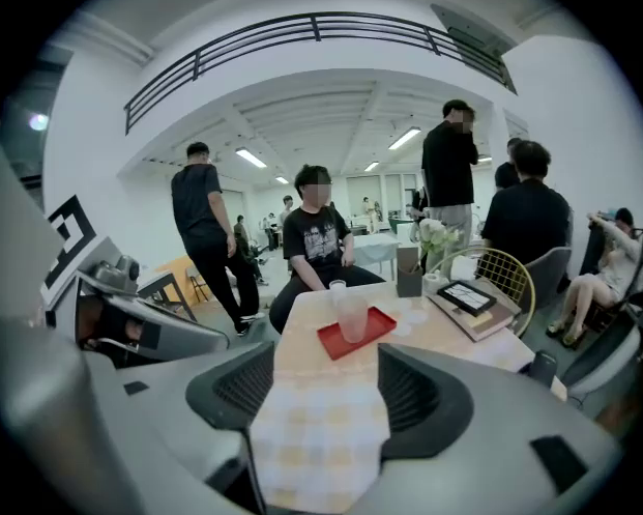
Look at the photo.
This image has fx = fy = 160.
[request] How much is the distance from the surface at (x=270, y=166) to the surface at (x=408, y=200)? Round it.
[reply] 456 cm.
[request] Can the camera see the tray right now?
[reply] Yep.
